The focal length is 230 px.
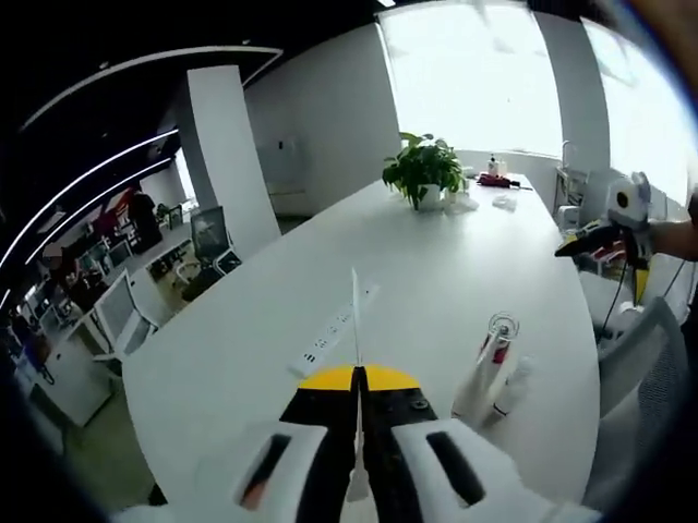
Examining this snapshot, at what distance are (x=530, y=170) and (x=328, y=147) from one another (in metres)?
2.38

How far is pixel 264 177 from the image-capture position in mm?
3410

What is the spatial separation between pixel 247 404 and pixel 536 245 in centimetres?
91.5

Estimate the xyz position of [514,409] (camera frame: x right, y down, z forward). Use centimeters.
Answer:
(25.7, 23.6, 24.1)

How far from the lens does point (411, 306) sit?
0.51 meters

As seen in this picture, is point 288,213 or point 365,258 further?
point 288,213

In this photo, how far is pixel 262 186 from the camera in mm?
2665

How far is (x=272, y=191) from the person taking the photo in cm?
351.9

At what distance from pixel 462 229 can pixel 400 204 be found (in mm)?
426

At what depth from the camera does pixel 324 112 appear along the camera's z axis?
243.3 cm

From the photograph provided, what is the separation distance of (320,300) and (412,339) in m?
0.27

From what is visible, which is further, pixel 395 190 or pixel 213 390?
pixel 395 190

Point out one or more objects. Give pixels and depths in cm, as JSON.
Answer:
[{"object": "smaller white bottle", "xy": [510, 387], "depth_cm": 19.0}, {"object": "red cap", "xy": [501, 354], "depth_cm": 21.9}, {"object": "big white desk", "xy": [251, 327], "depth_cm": 54.6}, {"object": "white power strip", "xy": [333, 340], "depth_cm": 46.8}, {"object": "potted plant", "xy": [423, 172], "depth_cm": 87.1}]

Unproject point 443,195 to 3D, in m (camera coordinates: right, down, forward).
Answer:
(0.411, -0.301, 0.964)

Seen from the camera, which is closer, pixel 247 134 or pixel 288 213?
pixel 247 134

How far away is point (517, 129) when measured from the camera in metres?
1.52

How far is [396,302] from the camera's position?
532 mm

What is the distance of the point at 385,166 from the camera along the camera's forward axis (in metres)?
2.46
